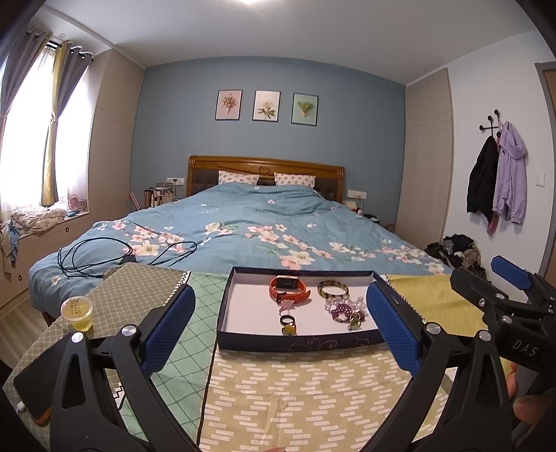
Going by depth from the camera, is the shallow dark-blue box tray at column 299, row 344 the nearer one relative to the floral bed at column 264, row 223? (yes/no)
yes

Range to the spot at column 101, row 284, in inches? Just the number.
11.3

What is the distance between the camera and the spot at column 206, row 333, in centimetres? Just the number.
25.0

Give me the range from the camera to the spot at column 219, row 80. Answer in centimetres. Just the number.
211.9

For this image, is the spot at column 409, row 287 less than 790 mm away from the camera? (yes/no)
yes

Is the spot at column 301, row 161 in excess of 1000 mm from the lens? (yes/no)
yes

